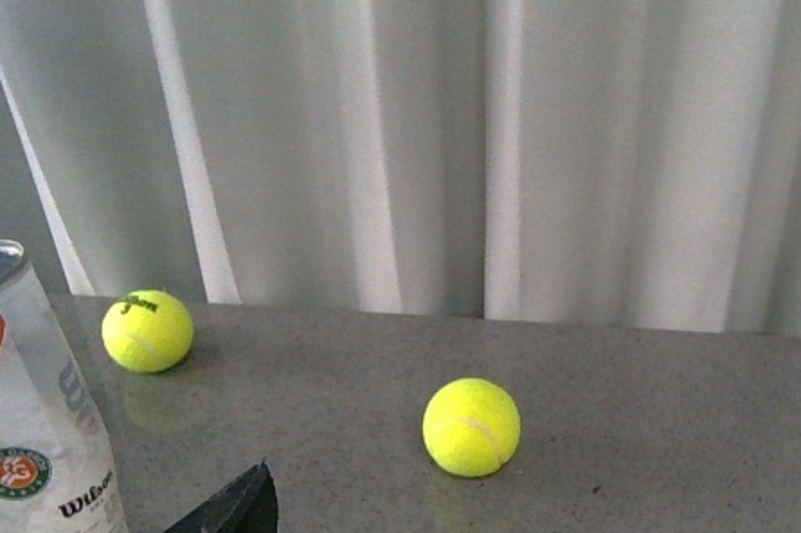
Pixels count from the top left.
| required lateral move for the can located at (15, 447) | Left. |
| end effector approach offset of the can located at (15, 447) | 0.145 m. |
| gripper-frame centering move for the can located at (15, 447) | Left by 0.204 m / down by 0.113 m. |
